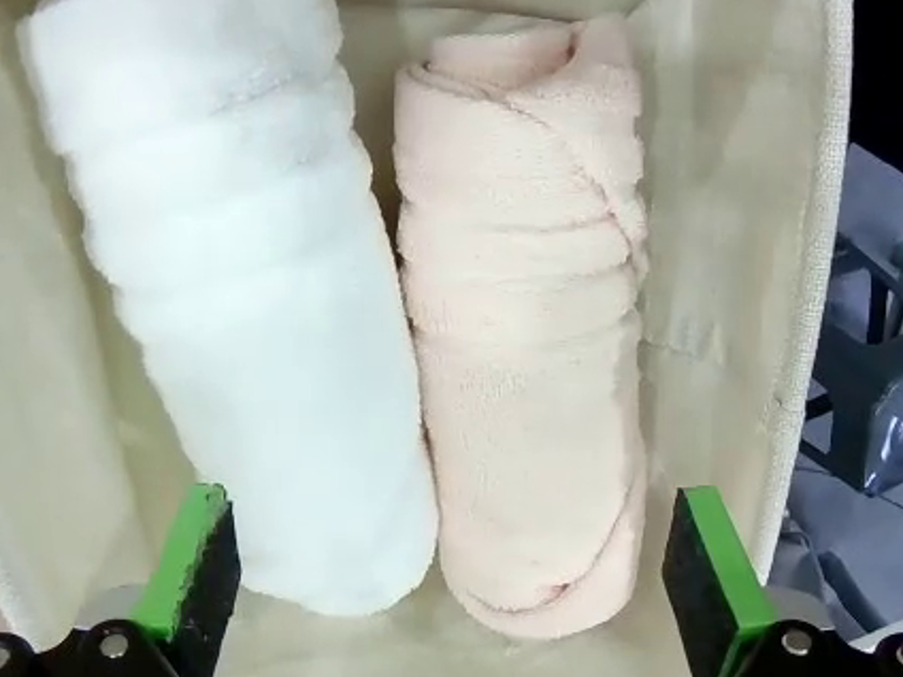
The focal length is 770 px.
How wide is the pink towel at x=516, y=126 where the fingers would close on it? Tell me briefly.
The pink towel at x=516, y=126 is roughly 66 millimetres across.

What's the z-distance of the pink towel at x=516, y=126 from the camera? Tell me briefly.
The pink towel at x=516, y=126 sits 189 millimetres from the camera.

